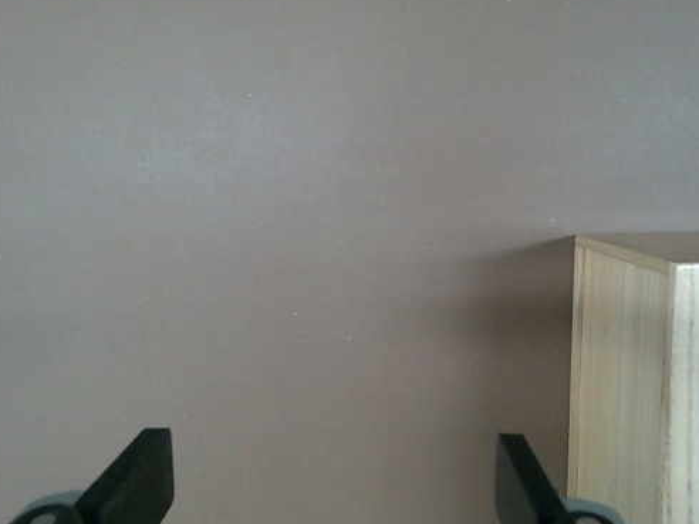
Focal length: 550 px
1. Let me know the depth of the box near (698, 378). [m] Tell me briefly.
The distance from the camera to the box near (698, 378) is 0.394 meters.
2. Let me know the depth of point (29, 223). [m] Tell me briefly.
The distance from the camera to point (29, 223) is 0.635 meters.
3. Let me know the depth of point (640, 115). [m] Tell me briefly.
The distance from the camera to point (640, 115) is 0.573 meters.
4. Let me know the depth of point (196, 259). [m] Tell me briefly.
The distance from the camera to point (196, 259) is 0.627 meters.
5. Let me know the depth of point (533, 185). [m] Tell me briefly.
The distance from the camera to point (533, 185) is 0.591 meters.
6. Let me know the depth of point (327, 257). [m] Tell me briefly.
The distance from the camera to point (327, 257) is 0.617 meters.
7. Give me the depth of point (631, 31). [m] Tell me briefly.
The range from the camera to point (631, 31) is 0.563 meters.
